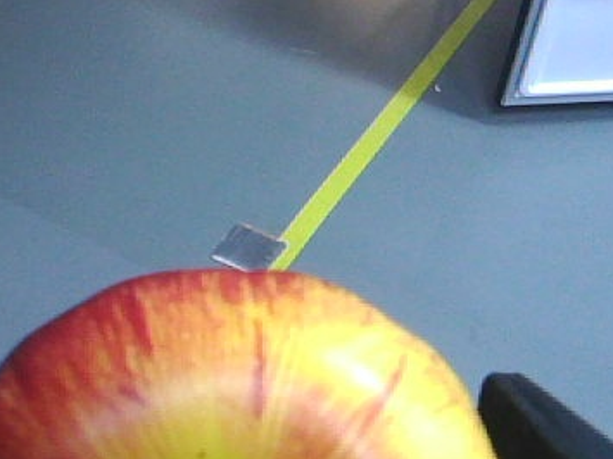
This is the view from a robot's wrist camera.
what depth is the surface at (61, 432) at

approximately 8.9 centimetres

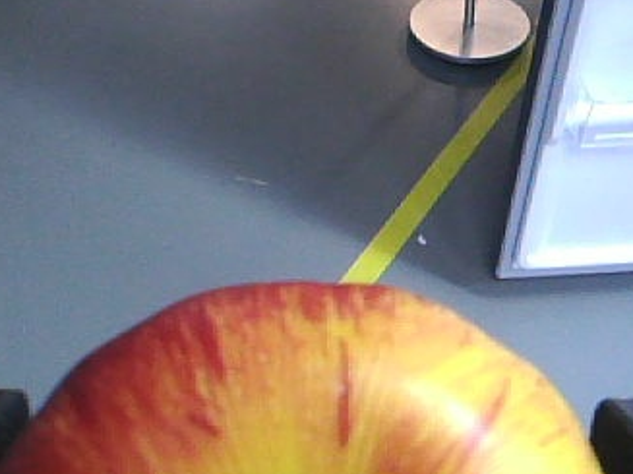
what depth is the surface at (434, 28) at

approximately 215.7 centimetres

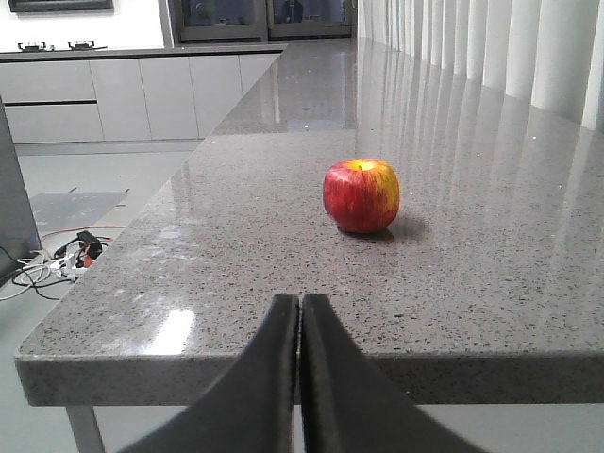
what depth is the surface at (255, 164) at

approximately 67.6 centimetres

